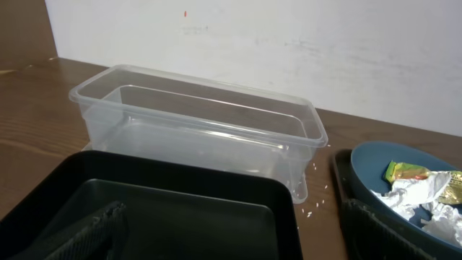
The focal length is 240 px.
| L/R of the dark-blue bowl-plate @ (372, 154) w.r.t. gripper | right |
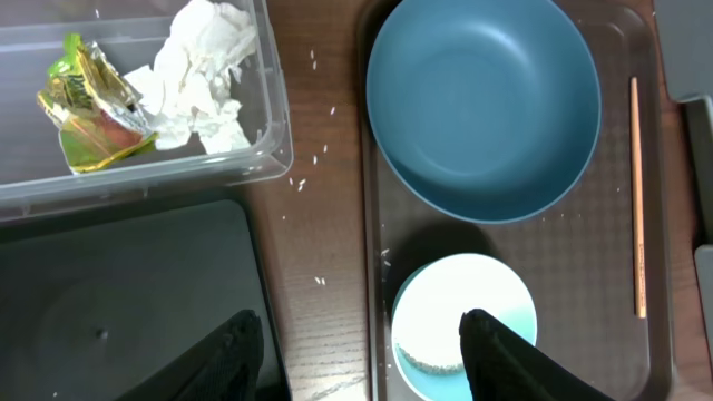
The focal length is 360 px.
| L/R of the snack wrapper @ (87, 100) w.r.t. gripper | left |
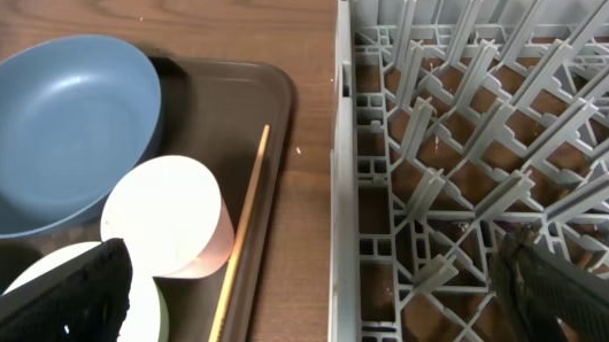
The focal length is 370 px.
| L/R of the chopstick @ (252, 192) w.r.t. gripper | left |
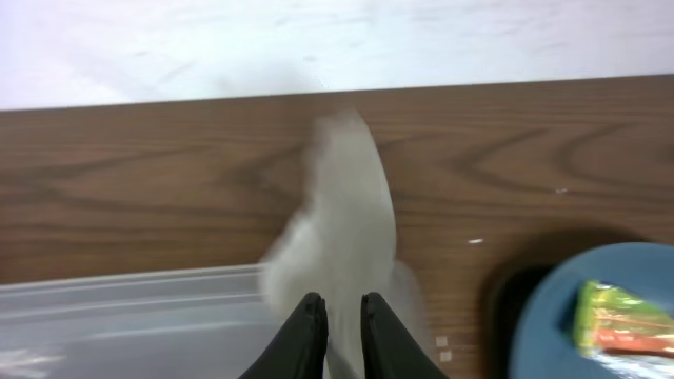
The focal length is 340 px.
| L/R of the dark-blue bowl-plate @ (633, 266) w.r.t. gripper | right |
